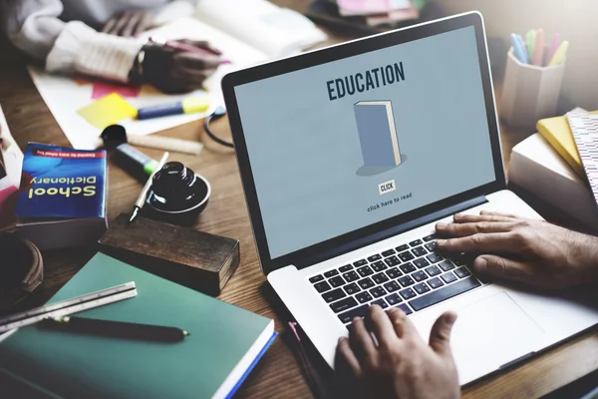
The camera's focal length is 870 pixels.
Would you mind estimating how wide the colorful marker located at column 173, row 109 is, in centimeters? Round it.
2 cm
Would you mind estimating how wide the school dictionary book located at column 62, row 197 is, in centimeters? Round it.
11 cm
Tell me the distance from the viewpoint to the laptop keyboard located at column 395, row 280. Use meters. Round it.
1.09 m
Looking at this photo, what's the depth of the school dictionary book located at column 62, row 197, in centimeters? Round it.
115 cm
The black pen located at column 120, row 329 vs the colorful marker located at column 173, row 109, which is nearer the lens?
the black pen
